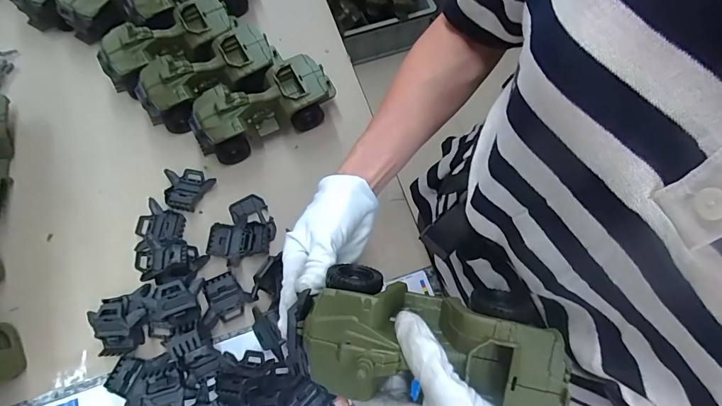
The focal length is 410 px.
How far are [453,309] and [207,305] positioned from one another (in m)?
0.322

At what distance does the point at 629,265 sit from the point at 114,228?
1.897ft

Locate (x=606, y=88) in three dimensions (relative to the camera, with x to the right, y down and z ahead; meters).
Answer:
(0.109, -0.051, 0.183)

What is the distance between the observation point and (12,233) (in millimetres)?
522

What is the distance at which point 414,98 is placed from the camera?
0.391 m

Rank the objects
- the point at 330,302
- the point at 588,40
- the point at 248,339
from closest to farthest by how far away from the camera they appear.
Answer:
the point at 588,40, the point at 330,302, the point at 248,339

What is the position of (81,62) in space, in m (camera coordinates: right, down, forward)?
(-0.431, -0.216, 0.633)

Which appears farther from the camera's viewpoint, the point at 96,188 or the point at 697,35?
the point at 96,188

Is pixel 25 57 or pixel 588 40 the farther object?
pixel 25 57

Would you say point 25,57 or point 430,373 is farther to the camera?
point 25,57

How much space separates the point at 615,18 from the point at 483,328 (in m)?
0.191

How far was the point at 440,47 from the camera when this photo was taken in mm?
384

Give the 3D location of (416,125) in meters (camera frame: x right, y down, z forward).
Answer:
(0.054, -0.075, 0.396)

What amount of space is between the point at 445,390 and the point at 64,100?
0.665 metres

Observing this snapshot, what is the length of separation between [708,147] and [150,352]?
534 millimetres

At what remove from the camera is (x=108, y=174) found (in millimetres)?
582

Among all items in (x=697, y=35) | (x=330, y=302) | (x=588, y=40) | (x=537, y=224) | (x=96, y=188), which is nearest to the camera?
(x=697, y=35)

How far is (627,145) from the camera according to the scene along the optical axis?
0.607ft

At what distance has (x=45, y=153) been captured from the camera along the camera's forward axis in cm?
57.7

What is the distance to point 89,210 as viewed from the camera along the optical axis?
0.560 meters

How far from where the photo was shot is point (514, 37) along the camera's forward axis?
33.9 cm

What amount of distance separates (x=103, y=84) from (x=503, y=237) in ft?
2.034

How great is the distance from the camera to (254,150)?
57.5 cm
